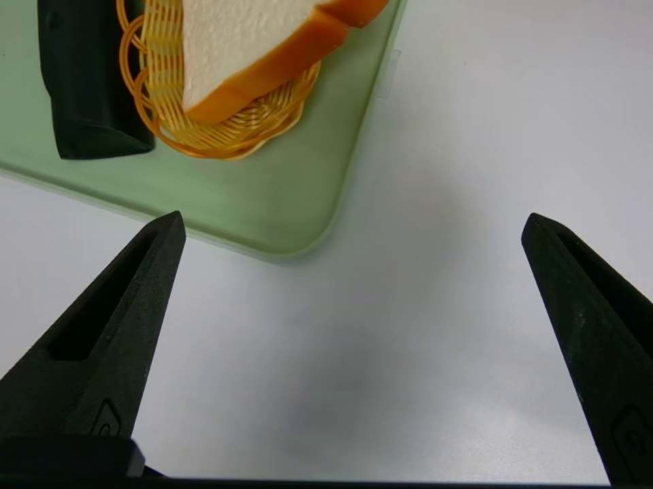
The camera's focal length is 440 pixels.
the spot at pixel (18, 131) depth: 12.4 inches
camera depth of the spot at pixel (118, 446): 2.2 inches
depth at the spot at pixel (132, 308): 3.3 inches
the spot at pixel (95, 30) camera depth: 10.4 inches
3D distance between the spot at pixel (95, 30) and the spot at pixel (18, 131): 4.4 inches
